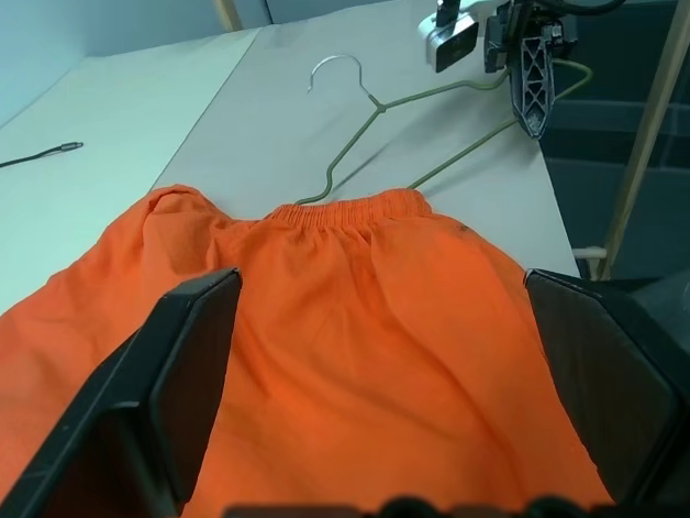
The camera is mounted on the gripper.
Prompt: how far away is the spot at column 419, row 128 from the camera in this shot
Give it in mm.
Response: 417 millimeters

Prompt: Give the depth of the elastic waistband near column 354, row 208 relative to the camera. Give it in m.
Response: 0.327 meters

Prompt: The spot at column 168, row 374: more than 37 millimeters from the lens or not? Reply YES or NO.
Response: YES

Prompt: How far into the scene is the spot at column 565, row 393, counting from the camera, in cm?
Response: 8.9 centimeters

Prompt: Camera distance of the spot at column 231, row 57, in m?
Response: 0.684 meters

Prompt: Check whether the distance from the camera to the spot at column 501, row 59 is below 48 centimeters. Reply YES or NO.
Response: YES

